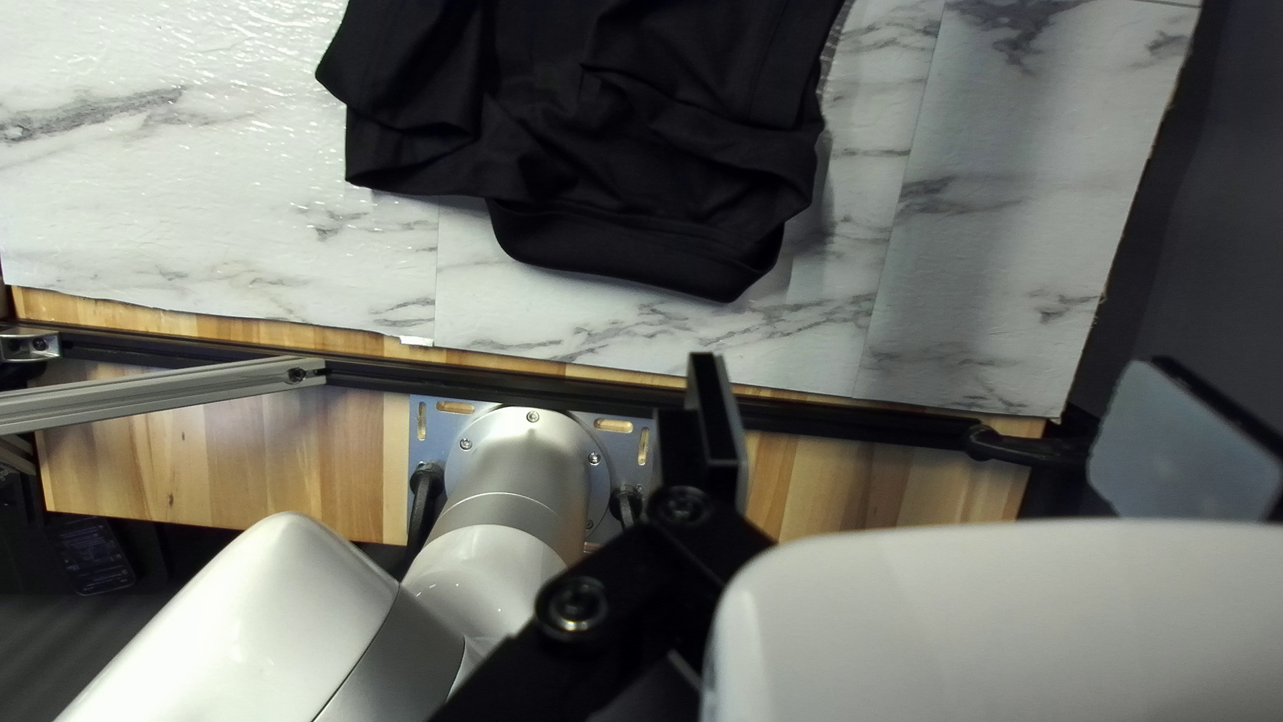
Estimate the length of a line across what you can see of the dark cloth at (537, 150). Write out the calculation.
Physical span ≈ 29.3 cm
Opposite edges: (347, 150), (813, 150)
Span in the image = 813 - 347 = 466 px
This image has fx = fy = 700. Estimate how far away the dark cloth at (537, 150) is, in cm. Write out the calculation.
Depth = focal length * physical span / span in the image = 700 * 29.3 / 466 = 44.0 cm
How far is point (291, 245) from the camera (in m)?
0.49
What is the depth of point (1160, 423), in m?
0.13
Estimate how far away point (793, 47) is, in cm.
42.8
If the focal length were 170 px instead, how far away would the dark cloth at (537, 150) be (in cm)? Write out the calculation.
Depth = focal length * physical span / span in the image = 170 * 29.3 / 466 = 10.7 cm
